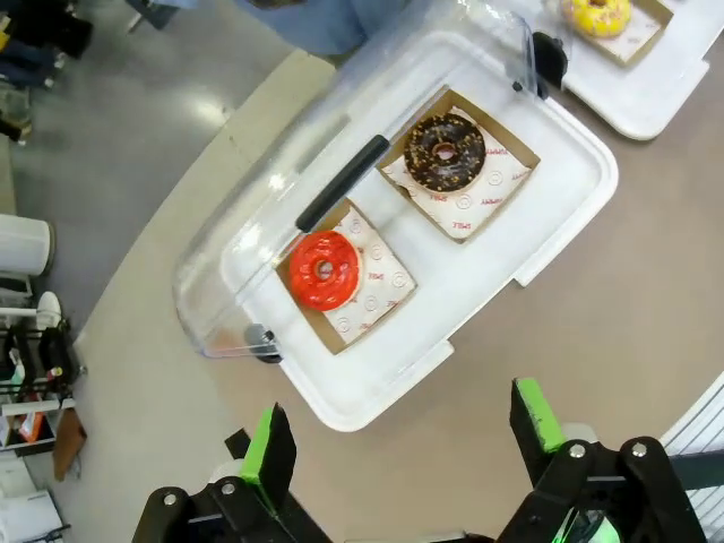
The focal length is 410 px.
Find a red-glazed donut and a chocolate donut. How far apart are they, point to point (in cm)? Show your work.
Red-glazed donut: pixel (325, 260), depth ≈ 44.7 cm
Chocolate donut: pixel (444, 146), depth ≈ 43.6 cm
Offset across the image ≈ 18.4 cm
Depth offset = 44.7 - 43.6 = 1.1 cm
Distance = √(offset across the image² + depth offset²) = √(18.4² + 1.1²) = 18.4 cm
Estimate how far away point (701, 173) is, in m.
0.39
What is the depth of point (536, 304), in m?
0.43
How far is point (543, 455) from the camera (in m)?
0.11
